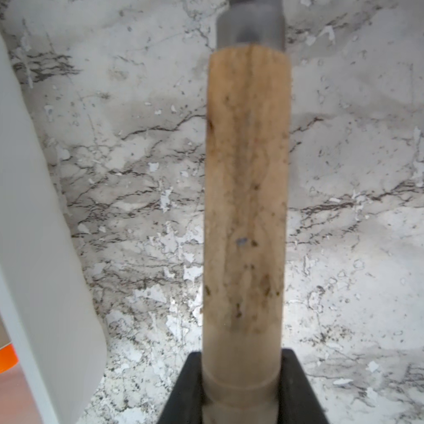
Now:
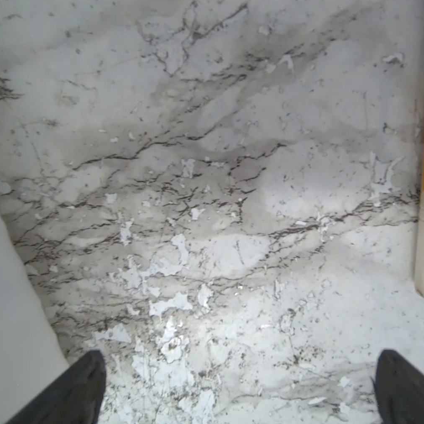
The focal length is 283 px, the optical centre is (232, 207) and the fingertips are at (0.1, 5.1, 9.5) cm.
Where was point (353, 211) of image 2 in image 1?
[392, 190]
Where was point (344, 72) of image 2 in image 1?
[390, 42]
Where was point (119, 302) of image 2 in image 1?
[157, 264]
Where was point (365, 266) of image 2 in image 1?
[403, 249]
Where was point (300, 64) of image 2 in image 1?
[342, 35]
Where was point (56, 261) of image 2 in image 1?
[104, 222]
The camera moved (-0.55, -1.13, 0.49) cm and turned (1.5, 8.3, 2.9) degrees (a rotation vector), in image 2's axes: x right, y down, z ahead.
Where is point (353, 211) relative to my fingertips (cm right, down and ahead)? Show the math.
In image 1: (392, 190)
Lens distortion: small
With the camera's turn undone = (392, 190) rotated by (-1.5, -8.3, -2.9) degrees = (341, 192)
Shift in y = 192 - 211 = -19 px
Pixels from centre = 192 - 207 = -15 px
Depth = (focal length * move down - pixels from centre * move ahead) / shift = (283 * (-1.13) - (-15) * 0.49) / (-19) = (-319.79 - (-7.35)) / (-19) = -312.44 / (-19) = 16.4 cm
Right of the camera = (x - centre x) * depth / focal length = (353 - 232) * 16.4 / 283 = 7.0 cm
Down from the camera = (y - centre y) * depth / focal length = (211 - 207) * 16.4 / 283 = 0.2 cm
From the fingertips = (right, down, depth) - fingertips = (7.0, 0.2, 16.4) - (0.1, 5.1, 9.5) = (6.9, -4.9, 6.9) cm
Would closing now pinch that exact spot? no
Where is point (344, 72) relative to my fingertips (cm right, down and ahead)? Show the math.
In image 1: (390, 42)
Lens distortion: small
With the camera's turn undone = (390, 42) rotated by (-1.5, -8.3, -2.9) degrees = (331, 56)
Shift in y = 56 - 72 = -16 px
Pixels from centre = 56 - 207 = -151 px
Depth = (focal length * move down - pixels from centre * move ahead) / shift = (283 * (-1.13) - (-151) * 0.49) / (-16) = (-319.79 - (-73.99)) / (-16) = -245.8 / (-16) = 15.4 cm
Right of the camera: about 6.1 cm
Down from the camera: about -6.9 cm
From the fingertips = (right, down, depth) - fingertips = (6.1, -6.9, 15.4) - (0.1, 5.1, 9.5) = (6.0, -12.0, 5.9) cm
Would closing now pinch that exact spot? no
